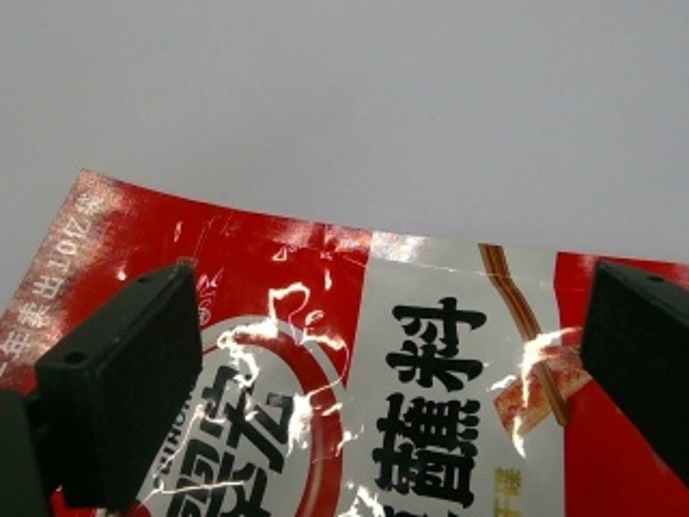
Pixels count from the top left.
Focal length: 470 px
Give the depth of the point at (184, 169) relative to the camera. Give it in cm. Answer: about 17.9 cm
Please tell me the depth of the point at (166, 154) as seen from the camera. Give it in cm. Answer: about 18.2 cm
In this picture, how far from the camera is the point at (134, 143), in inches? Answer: about 7.3 in
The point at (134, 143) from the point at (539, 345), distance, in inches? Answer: about 6.5 in
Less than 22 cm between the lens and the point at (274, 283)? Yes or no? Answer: yes
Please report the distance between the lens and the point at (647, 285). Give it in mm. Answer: about 82 mm
